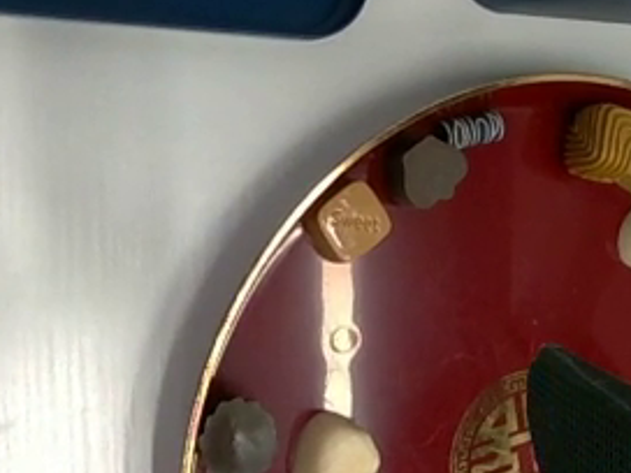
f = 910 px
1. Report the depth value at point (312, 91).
It's about 13.0 in away.
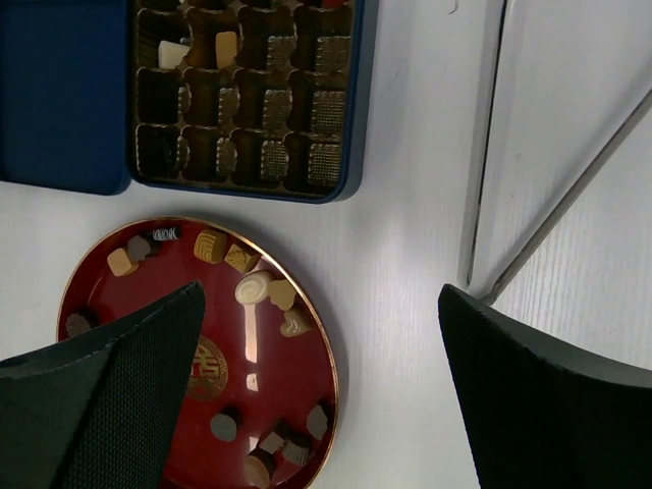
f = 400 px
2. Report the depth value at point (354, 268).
It's about 13.3 in away.
